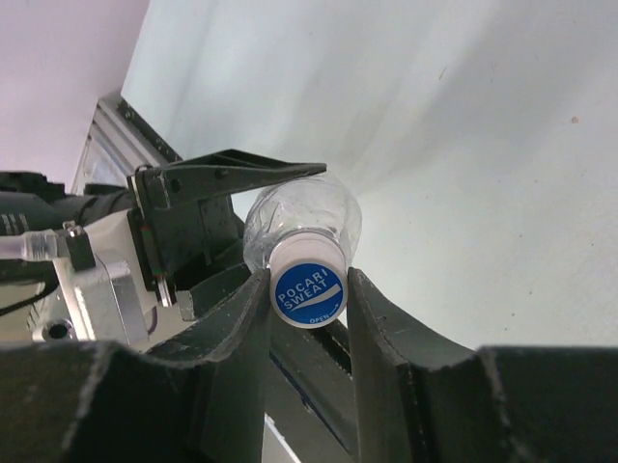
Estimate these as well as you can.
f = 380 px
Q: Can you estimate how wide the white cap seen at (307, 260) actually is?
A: About 2.6 centimetres.
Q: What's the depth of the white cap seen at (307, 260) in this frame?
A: About 13.4 centimetres.
